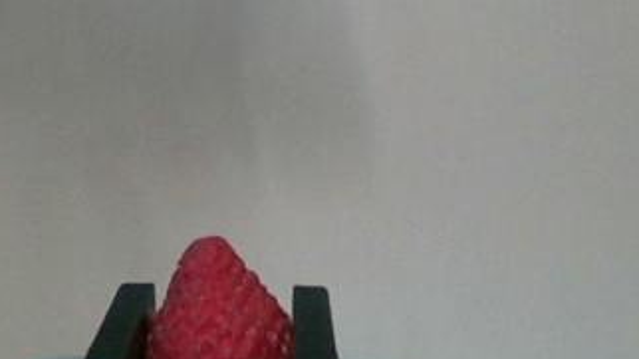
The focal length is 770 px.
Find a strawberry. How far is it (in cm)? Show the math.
Pixel: (219, 344)
Edges: (147, 338), (294, 338)
Apparent span = 294 - 147 = 147 px
True span: about 2.6 cm
Distance = focal length * true span / apparent span = 770 * 2.6 / 147 = 13.6 cm
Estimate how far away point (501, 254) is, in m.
0.24
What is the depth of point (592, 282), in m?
0.24
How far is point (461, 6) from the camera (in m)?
0.24
